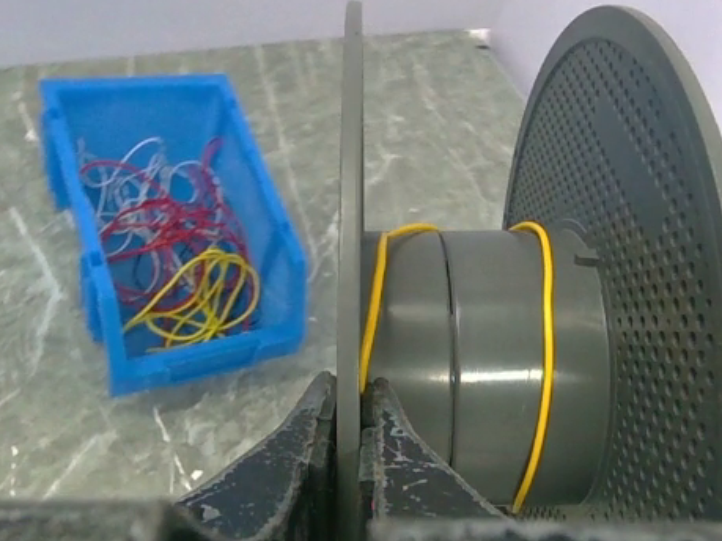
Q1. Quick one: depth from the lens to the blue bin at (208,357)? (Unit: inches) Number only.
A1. 20

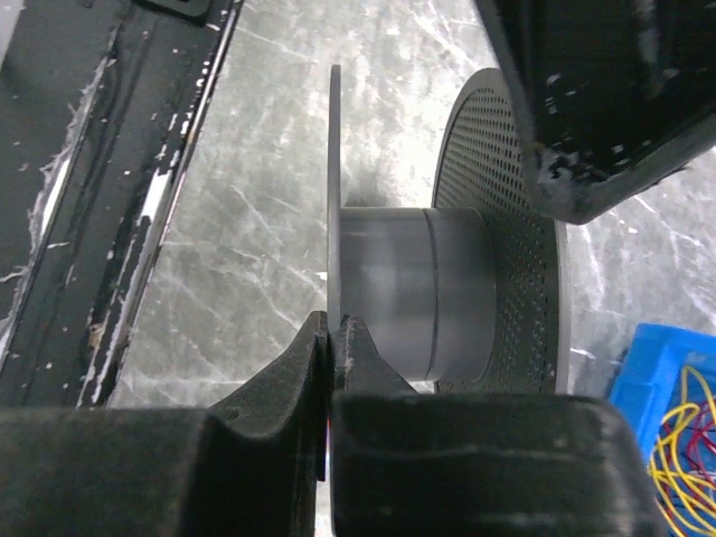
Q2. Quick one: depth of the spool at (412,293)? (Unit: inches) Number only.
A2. 7

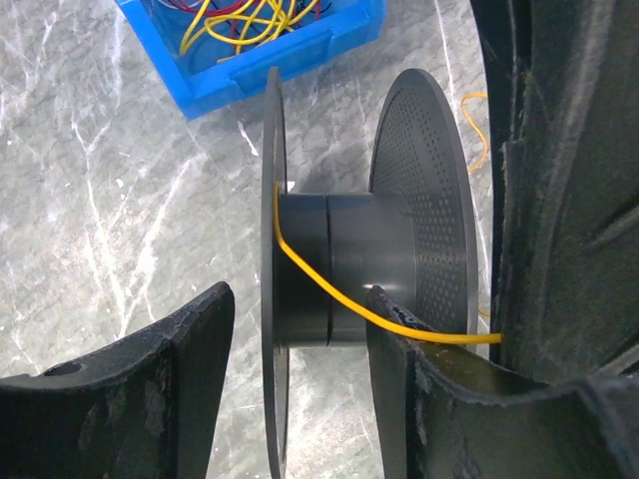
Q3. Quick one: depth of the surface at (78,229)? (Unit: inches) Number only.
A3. 13

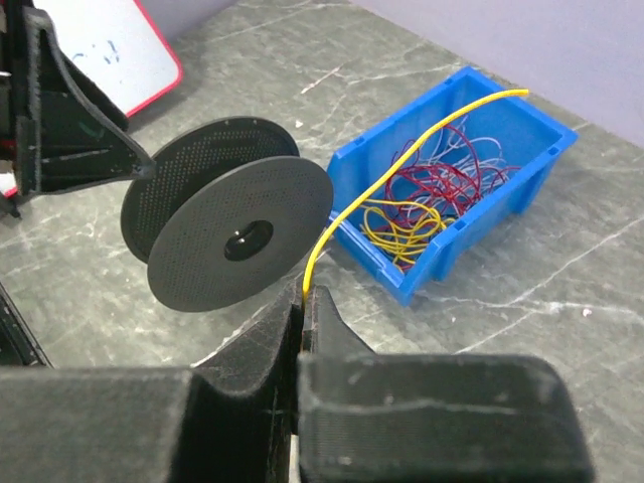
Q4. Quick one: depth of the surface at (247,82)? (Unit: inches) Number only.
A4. 27

